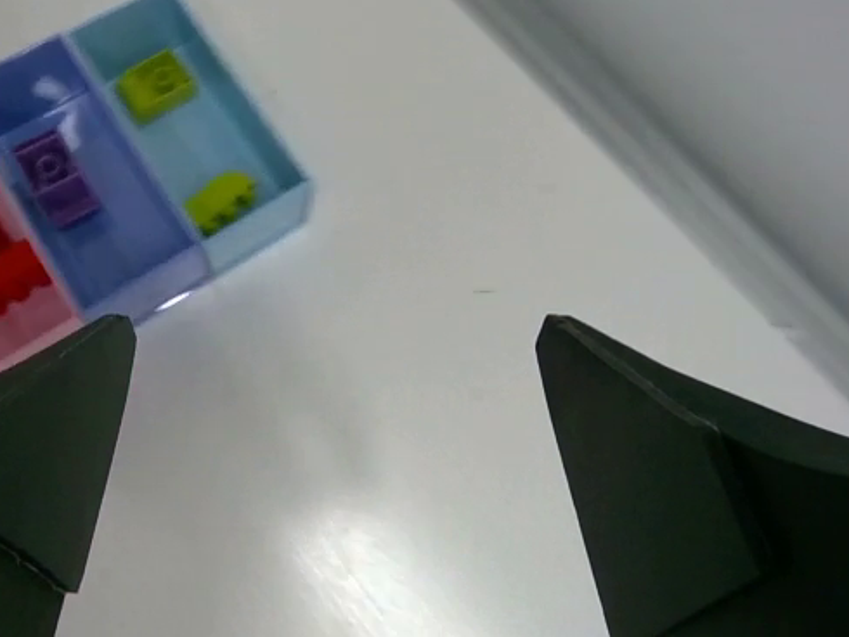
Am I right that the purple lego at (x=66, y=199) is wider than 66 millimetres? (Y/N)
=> N
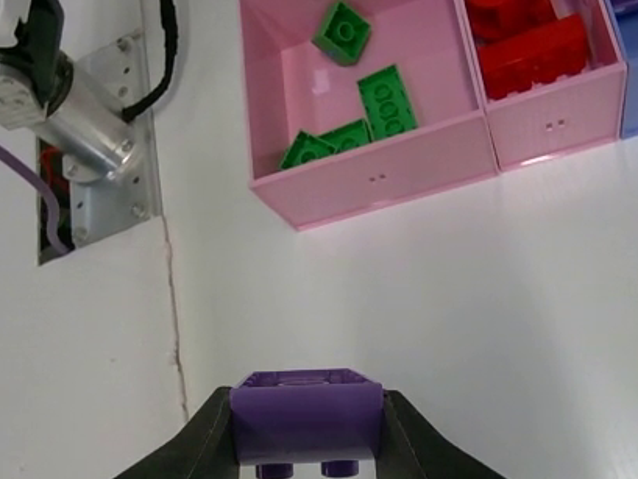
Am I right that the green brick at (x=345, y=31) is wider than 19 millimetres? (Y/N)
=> Y
